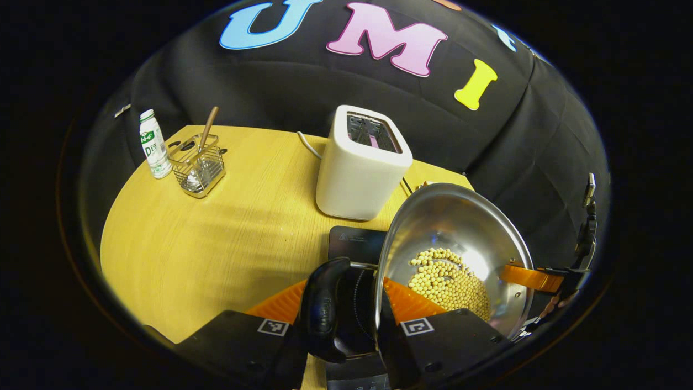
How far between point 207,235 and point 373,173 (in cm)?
29.5

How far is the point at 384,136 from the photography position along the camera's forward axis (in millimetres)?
297

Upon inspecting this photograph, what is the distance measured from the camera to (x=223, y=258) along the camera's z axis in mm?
210

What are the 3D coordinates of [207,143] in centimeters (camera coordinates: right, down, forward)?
(-28.5, -12.3, 26.7)

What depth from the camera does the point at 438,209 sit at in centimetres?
20.0

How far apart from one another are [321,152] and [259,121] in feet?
0.901

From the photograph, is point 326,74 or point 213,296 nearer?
point 213,296

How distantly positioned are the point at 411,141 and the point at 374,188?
493mm

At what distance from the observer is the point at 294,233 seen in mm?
281

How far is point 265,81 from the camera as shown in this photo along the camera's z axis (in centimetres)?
39.9

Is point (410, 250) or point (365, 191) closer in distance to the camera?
point (410, 250)

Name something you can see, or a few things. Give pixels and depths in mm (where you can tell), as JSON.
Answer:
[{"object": "black side handle", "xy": [322, 308], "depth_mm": 79}, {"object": "black induction cooktop", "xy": [356, 244]}, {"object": "steel pot", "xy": [461, 228], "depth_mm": 213}, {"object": "white toaster", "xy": [361, 165], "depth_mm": 232}, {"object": "wire basket", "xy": [197, 165]}, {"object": "wooden table", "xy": [212, 245], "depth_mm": 217}]

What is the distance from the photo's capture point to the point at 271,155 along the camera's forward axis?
0.419 meters

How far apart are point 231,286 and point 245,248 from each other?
0.076 m

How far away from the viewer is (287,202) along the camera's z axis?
32.6 centimetres

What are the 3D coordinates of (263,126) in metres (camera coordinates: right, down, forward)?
(-0.286, -0.273, 0.523)

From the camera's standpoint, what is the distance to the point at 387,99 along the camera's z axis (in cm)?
50.8

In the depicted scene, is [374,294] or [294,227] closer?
[374,294]
